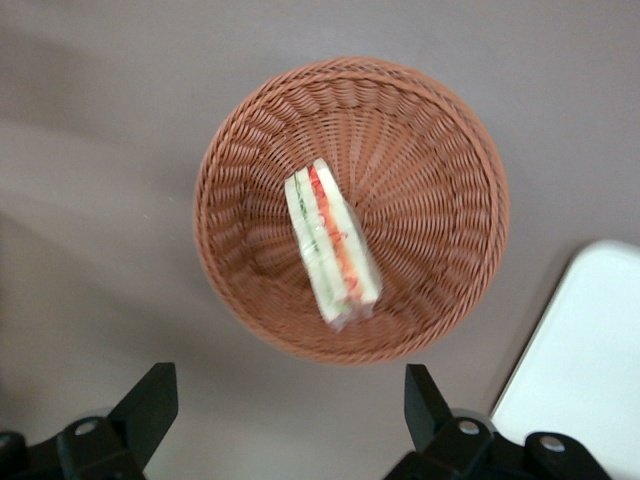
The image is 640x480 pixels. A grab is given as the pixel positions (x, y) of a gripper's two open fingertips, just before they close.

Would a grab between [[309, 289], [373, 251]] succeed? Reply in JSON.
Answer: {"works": true}

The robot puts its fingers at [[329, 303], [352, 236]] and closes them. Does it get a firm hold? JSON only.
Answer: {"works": false, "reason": "finger_hits_object"}

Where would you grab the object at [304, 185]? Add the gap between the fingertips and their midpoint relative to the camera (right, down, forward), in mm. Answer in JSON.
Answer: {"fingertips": [[296, 284], [376, 235]], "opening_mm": 82, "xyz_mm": [11, 14, 331]}

